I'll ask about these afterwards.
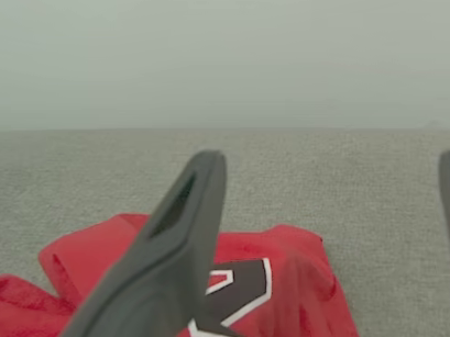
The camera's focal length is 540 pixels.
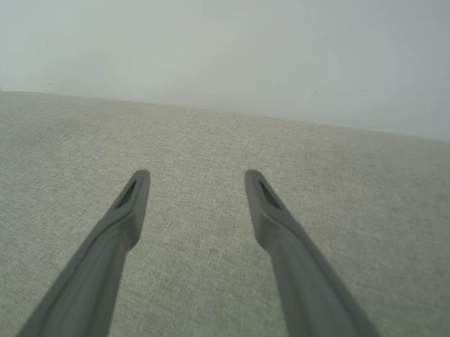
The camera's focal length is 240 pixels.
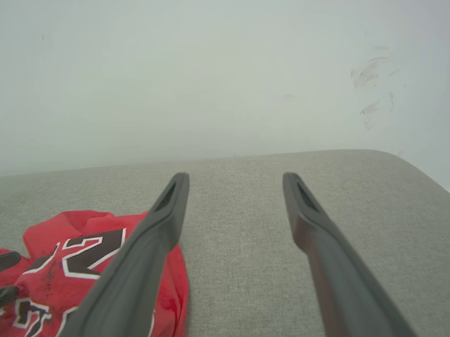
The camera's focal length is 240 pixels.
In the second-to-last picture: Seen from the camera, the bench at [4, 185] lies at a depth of 18 cm.
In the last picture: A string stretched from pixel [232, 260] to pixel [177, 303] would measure 7 cm.
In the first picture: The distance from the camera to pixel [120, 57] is 73 cm.
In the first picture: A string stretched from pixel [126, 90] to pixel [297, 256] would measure 54 cm.
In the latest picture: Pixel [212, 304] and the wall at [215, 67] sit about 49 cm from each other.
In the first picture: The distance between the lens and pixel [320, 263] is 30 cm.
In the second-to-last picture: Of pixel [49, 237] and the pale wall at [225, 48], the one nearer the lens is pixel [49, 237].
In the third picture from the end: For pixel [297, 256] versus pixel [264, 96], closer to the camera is pixel [297, 256].
